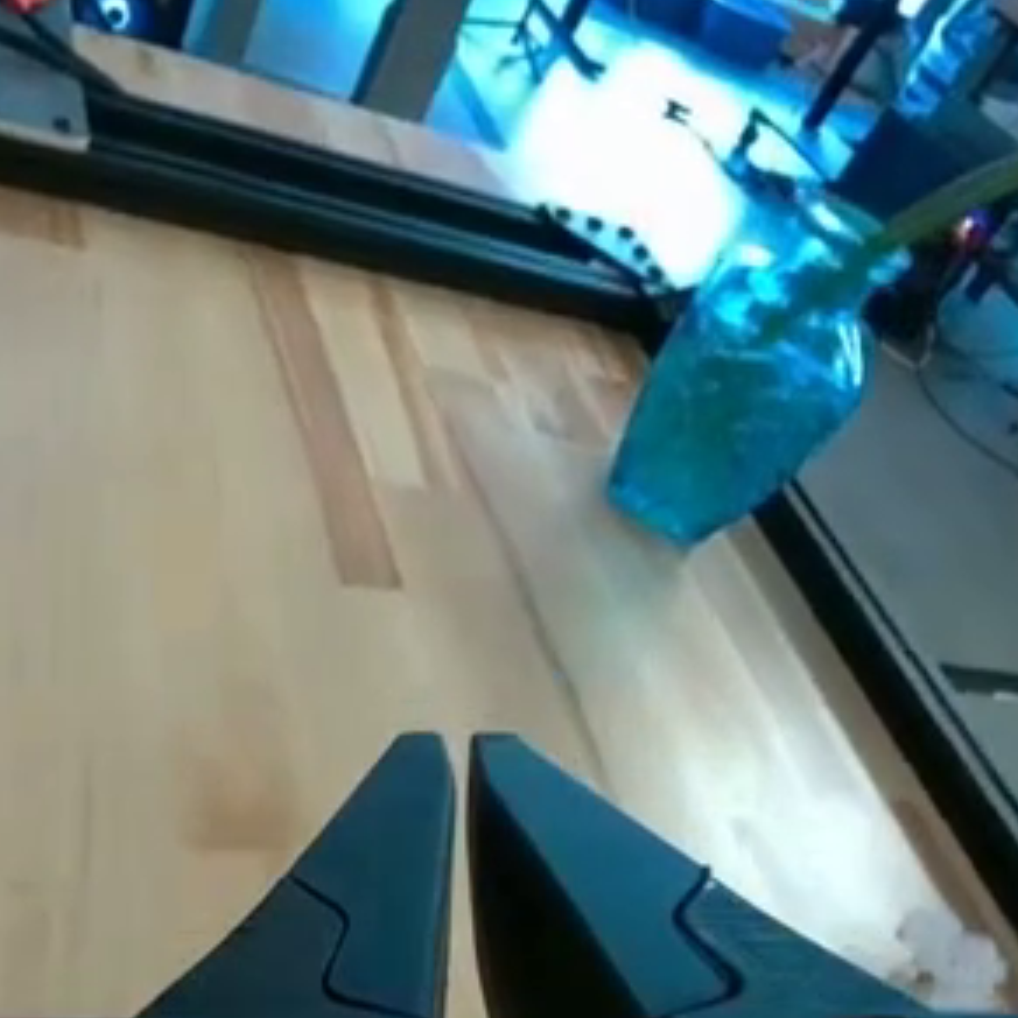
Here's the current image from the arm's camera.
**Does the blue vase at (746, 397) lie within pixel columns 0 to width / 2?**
no

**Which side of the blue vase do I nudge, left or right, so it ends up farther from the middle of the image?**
left

